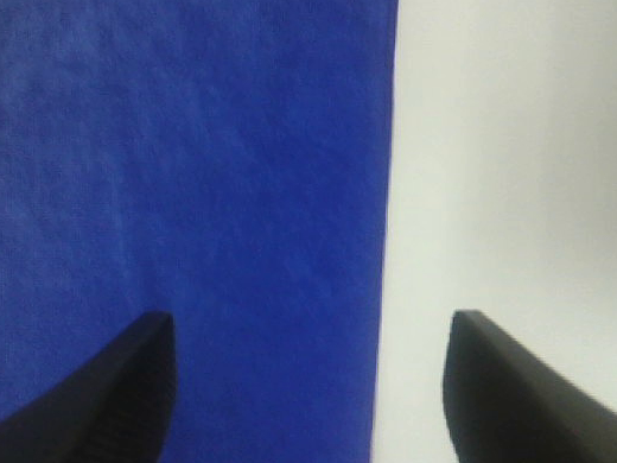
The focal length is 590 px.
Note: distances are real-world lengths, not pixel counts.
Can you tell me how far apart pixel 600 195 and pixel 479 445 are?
23.9cm

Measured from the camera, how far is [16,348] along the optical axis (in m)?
0.38

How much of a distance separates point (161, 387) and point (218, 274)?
9.38 inches

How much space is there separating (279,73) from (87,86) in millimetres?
116

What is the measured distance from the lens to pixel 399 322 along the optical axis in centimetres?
33.0

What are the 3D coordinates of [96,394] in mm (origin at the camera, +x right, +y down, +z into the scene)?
(-30, 23, 86)

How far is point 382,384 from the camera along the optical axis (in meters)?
0.34

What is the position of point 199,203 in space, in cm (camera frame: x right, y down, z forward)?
(-6.3, -1.6, 34.4)

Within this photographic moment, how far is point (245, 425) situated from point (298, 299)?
0.271ft

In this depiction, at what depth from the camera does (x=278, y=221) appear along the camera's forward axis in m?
0.34

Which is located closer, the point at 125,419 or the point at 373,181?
the point at 125,419

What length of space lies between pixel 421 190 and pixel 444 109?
0.147 feet

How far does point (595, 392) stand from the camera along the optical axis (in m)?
0.31

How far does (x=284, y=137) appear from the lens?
1.079 feet

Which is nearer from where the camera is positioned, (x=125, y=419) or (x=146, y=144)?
(x=125, y=419)

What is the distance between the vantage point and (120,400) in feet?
0.30

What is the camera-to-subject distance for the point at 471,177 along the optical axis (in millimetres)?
315

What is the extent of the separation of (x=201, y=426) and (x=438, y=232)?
18.2 cm

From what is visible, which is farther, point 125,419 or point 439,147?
point 439,147

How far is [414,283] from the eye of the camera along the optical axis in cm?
32.7

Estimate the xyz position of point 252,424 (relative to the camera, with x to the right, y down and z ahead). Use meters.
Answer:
(-0.033, 0.112, 0.355)
